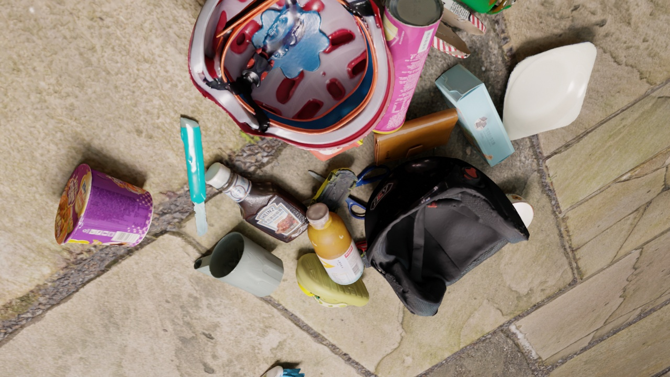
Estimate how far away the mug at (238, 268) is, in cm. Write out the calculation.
Edges: (197, 259), (273, 291)
Real span ≈ 14.5 cm
Span in pixels = √((273 − 197)² + (291 − 259)²) = 82 px
Focal length ≈ 480 px
Distance from the camera = focal length × real span / span in pixels = 480 × 14.5 / 82 = 84.9 cm
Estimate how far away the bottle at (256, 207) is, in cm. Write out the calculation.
Edges: (206, 170), (306, 229)
Real span ≈ 18.7 cm
Span in pixels = √((306 − 206)² + (229 − 170)²) = 116 px
Distance from the camera = focal length × real span / span in pixels = 480 × 18.7 / 116 = 77.4 cm
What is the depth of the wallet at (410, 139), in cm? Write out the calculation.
Edges: (374, 151), (457, 121)
Real span ≈ 14.4 cm
Span in pixels = √((457 − 374)² + (151 − 121)²) = 88 px
Distance from the camera = focal length × real span / span in pixels = 480 × 14.4 / 88 = 78.5 cm
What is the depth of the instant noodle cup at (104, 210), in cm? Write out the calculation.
Edges: (58, 204), (153, 204)
Real span ≈ 13.2 cm
Span in pixels = 153 − 58 = 95 px
Distance from the camera = focal length × real span / span in pixels = 480 × 13.2 / 95 = 66.7 cm
